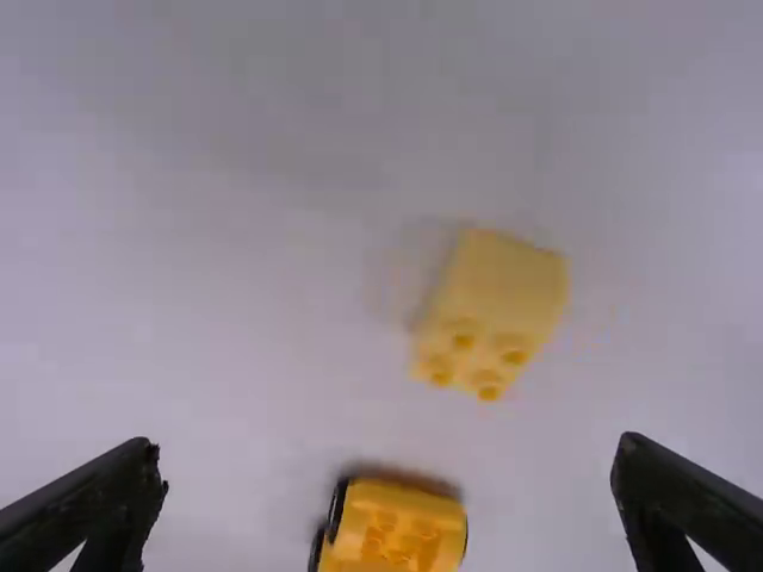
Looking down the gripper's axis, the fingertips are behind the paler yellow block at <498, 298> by 4 cm.
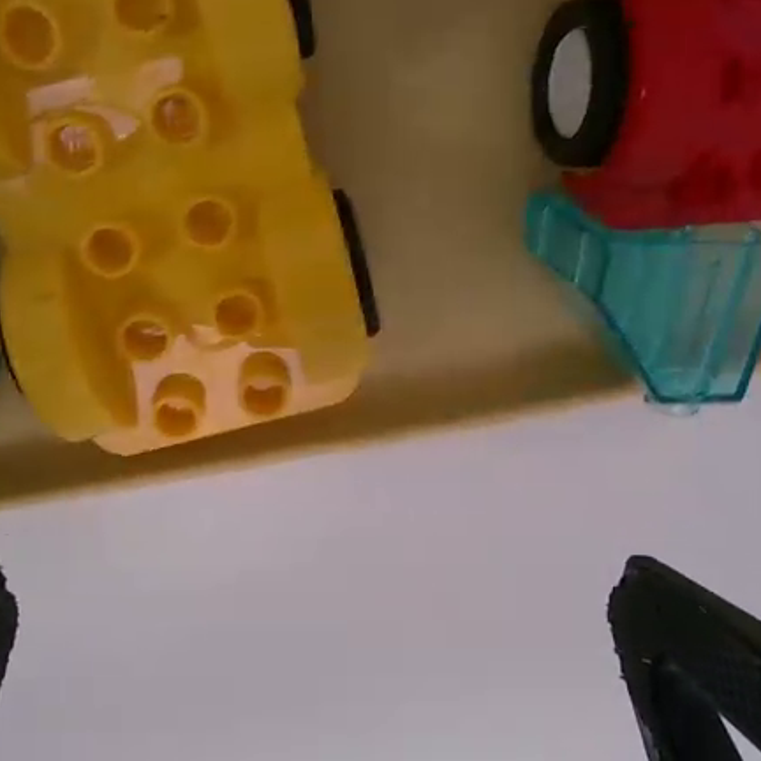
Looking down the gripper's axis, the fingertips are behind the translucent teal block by 4 cm.
